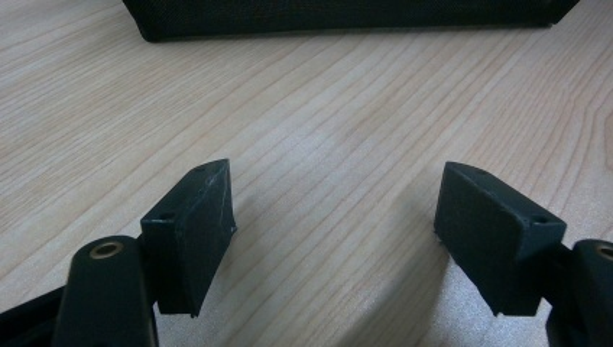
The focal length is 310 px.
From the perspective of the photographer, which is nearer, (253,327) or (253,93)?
(253,327)

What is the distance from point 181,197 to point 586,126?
0.495 feet

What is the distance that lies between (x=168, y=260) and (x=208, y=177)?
0.02 meters

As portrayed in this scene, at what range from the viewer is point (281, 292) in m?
0.09

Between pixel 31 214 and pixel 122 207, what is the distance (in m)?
0.03

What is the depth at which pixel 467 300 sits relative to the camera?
93mm

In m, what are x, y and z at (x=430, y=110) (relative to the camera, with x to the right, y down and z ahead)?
(0.050, -0.026, 0.127)

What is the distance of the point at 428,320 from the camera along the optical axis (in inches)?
3.56

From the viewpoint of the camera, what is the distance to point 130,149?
11.8 cm

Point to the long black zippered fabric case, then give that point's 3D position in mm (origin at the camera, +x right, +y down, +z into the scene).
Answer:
(347, 18), at (18, -70, 140)

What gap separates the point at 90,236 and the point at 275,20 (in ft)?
0.37

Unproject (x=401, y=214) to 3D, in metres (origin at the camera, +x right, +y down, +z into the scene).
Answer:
(0.032, 0.014, 0.106)

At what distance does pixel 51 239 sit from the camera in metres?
0.10

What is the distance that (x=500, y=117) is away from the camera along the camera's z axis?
12.5 cm

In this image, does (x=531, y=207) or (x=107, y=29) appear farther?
(x=107, y=29)

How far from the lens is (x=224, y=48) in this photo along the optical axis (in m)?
0.14

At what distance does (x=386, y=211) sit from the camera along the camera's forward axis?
106mm

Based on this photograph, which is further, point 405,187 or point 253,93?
point 253,93
